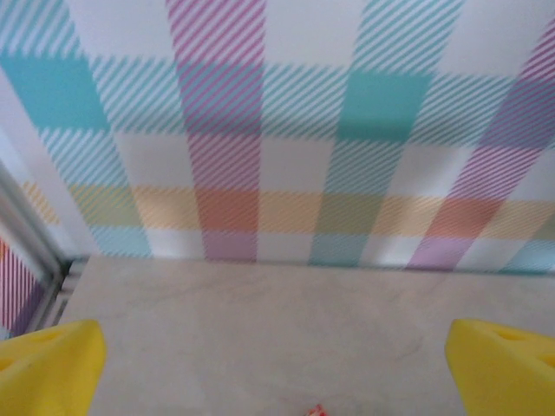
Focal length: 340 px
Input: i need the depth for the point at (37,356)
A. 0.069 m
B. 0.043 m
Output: A
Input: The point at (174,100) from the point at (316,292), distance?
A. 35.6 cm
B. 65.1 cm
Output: A
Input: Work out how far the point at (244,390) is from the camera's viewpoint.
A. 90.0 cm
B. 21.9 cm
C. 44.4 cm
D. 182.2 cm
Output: C
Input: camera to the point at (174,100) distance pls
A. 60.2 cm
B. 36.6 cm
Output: B
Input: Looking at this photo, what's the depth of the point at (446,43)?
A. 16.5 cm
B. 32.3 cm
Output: B
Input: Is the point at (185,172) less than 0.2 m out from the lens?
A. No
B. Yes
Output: A
